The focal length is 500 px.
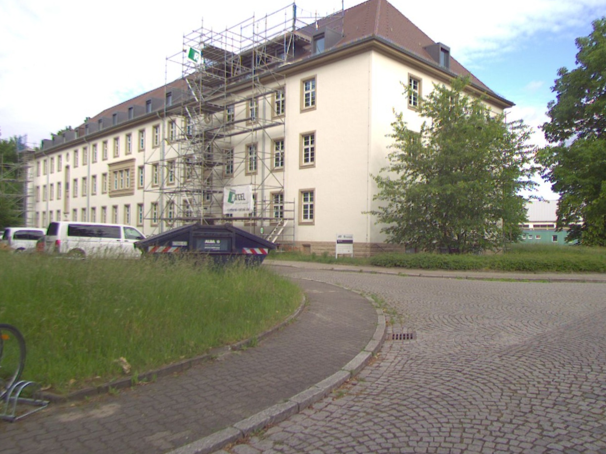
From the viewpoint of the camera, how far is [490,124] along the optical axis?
23.6 m

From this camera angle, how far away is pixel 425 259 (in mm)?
21696

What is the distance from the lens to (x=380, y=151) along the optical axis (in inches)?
1107

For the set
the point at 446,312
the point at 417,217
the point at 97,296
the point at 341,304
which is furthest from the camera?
the point at 417,217

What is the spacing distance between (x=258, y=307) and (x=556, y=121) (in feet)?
119

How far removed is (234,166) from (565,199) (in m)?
45.0

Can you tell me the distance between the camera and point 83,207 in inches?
2372

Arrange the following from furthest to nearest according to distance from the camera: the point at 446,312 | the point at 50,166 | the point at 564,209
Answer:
the point at 50,166, the point at 564,209, the point at 446,312

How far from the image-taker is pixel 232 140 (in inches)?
1482

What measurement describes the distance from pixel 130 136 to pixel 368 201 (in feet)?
104

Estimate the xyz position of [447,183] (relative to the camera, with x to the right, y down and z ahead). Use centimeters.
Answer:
(653, -190, 2192)

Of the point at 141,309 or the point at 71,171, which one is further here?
the point at 71,171

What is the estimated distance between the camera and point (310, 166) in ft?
102

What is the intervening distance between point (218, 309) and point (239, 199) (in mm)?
23933

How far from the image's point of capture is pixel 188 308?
7141 millimetres

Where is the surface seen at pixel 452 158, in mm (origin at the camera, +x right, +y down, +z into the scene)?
(7125, -3122, 23015)

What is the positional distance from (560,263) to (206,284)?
16.6 m

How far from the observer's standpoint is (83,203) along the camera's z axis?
196ft

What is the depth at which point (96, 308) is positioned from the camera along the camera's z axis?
6376 mm

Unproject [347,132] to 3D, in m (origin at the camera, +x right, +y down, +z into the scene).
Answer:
(2.66, -5.31, 28.87)

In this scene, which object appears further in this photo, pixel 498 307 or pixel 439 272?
pixel 439 272

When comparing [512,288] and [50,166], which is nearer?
[512,288]

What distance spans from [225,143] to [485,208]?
2082 cm
